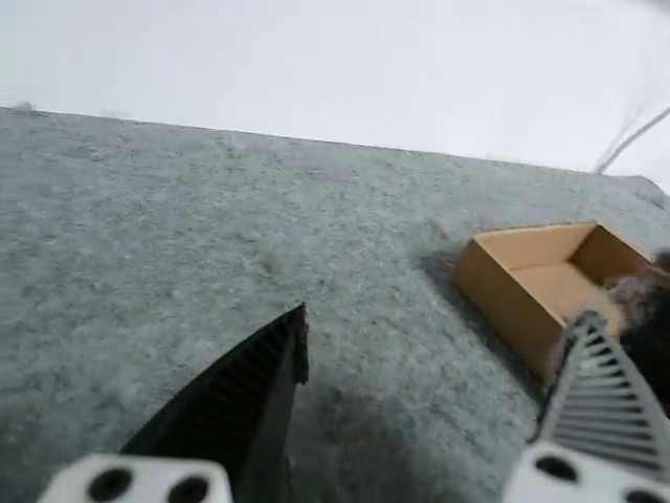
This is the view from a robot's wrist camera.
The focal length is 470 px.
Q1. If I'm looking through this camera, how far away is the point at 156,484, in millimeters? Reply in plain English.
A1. The distance from the camera to the point at 156,484 is 70 millimeters.

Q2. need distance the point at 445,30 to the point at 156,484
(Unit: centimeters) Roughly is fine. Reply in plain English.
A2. From the point at 445,30 to the point at 156,484 it is 45 centimeters.

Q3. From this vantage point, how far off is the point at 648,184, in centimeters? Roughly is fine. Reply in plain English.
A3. The point at 648,184 lies at roughly 64 centimeters from the camera.

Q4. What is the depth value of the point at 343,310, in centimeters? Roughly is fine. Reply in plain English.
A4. The point at 343,310 lies at roughly 28 centimeters from the camera.

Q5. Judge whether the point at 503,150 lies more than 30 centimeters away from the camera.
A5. Yes

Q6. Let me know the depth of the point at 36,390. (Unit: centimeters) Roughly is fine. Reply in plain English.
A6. From where the picture was taken, the point at 36,390 is about 19 centimeters away.

